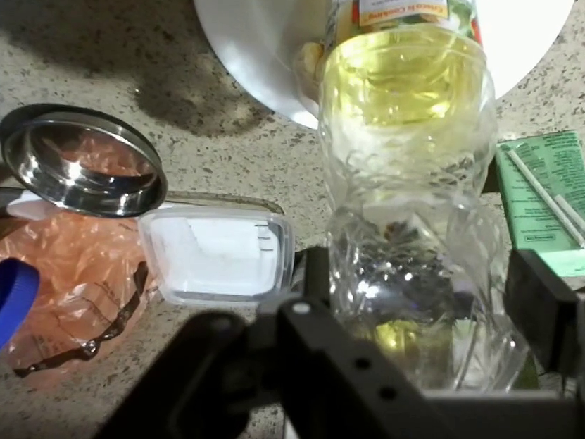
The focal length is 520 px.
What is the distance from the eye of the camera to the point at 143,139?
441mm

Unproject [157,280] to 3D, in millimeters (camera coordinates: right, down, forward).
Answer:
(-155, 70, 607)

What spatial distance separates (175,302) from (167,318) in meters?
0.028

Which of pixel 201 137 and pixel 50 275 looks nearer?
pixel 201 137

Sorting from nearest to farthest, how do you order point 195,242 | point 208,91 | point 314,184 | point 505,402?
point 505,402 < point 208,91 < point 314,184 < point 195,242

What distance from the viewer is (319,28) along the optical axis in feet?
1.097

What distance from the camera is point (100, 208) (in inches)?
19.54

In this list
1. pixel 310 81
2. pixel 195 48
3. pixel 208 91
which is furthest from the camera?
pixel 208 91

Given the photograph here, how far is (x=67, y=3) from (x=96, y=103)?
89mm

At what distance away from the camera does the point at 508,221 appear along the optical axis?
1.259ft

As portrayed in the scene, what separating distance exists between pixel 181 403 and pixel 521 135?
0.388 m

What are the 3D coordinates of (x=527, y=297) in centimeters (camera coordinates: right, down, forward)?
(6.8, 2.2, 14.5)

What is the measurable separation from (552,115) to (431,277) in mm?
289

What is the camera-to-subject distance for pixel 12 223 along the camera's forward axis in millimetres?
547

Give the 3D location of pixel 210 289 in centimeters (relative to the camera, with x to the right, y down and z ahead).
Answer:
(-10.1, 8.6, 64.6)

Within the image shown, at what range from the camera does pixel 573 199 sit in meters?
0.367

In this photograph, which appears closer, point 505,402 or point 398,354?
point 505,402

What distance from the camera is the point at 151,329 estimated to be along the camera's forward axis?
65.2 cm

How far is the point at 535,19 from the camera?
1.001 feet

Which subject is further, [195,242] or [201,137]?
[195,242]

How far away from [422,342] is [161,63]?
0.297 m

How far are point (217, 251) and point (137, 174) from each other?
137 mm

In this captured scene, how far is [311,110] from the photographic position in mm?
367
